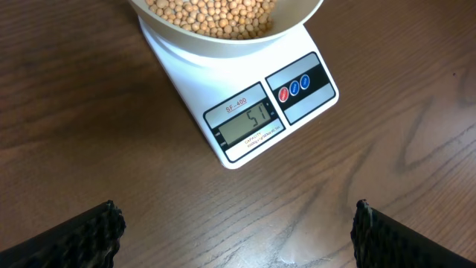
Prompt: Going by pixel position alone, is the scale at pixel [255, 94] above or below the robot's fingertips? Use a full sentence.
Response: The scale at pixel [255, 94] appears above the robot's fingertips in the image.

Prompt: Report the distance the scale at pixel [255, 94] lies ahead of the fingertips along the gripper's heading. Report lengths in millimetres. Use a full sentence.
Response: The approach-axis offset between the TCP and the scale is 161 mm.

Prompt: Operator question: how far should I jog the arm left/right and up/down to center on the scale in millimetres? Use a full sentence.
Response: Centering the claw on the scale means moving it 16 mm to the right and 3 mm up.

